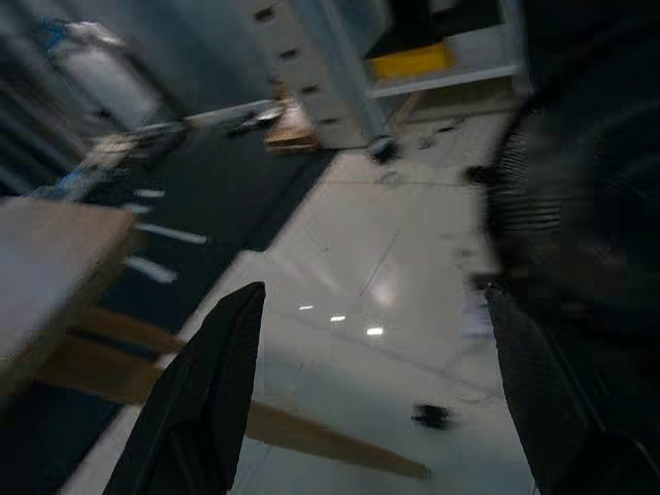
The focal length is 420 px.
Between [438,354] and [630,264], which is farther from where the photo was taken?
[438,354]

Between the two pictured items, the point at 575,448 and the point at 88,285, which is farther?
the point at 88,285

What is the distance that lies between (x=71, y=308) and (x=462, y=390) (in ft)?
2.49

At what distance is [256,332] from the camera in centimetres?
10.3

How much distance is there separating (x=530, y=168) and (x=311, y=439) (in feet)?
1.48

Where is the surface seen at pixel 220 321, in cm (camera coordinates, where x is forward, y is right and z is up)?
(9.1, -2.4, -1.7)

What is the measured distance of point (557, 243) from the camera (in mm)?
457

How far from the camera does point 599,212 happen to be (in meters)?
0.43

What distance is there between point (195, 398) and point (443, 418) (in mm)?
876

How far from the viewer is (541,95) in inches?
16.18

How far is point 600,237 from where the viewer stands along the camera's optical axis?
0.44 metres

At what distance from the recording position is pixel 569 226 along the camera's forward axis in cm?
45.0

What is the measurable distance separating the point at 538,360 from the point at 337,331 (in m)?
1.06

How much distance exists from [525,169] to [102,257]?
0.42 meters

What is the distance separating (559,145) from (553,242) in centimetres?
10.4

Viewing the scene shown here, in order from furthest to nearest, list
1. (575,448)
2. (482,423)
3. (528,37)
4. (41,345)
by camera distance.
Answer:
1. (528,37)
2. (482,423)
3. (41,345)
4. (575,448)

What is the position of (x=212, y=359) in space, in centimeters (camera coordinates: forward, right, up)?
(7.9, -2.2, -2.2)

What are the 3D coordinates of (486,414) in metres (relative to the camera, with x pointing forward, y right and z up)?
(0.814, 0.302, -0.333)

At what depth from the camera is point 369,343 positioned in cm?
104.6

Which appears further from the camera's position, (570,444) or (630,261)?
(630,261)

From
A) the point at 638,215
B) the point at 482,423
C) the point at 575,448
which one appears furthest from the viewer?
the point at 482,423

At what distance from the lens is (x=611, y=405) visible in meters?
0.07

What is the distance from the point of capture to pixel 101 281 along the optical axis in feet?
1.13
